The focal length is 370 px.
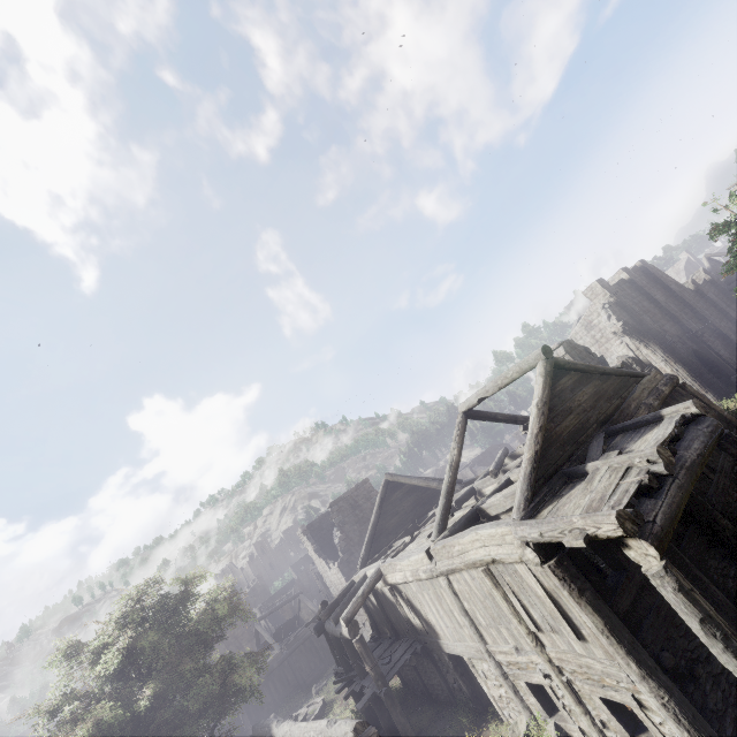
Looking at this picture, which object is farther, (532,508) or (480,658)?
(480,658)

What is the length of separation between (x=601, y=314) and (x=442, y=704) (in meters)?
24.6

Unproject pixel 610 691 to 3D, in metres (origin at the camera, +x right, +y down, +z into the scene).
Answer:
(4.86, 6.47, 7.39)

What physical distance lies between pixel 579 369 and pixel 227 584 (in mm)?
21474

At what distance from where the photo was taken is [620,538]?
621 centimetres

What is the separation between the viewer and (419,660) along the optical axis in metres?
15.5

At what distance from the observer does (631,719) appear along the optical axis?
25.3 ft

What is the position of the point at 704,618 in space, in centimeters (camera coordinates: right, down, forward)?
(503, 375, 552)

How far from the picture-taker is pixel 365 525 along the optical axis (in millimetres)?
29453

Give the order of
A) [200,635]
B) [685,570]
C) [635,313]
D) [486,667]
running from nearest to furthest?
1. [685,570]
2. [486,667]
3. [200,635]
4. [635,313]

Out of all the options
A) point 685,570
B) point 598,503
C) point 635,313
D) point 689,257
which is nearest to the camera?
point 598,503

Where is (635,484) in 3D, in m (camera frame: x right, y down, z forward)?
(5.09, 2.21, 7.04)

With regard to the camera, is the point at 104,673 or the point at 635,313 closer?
the point at 104,673

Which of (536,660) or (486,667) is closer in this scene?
(536,660)

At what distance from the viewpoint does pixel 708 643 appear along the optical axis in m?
5.51

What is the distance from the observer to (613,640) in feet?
22.7

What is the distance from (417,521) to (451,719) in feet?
29.3

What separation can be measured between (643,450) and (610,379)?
4.92m

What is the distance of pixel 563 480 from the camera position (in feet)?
29.5

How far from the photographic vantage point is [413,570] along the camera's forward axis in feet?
42.4

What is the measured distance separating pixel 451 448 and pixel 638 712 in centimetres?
816

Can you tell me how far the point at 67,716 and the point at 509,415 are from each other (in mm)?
22226

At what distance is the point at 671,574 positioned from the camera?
5.79 metres
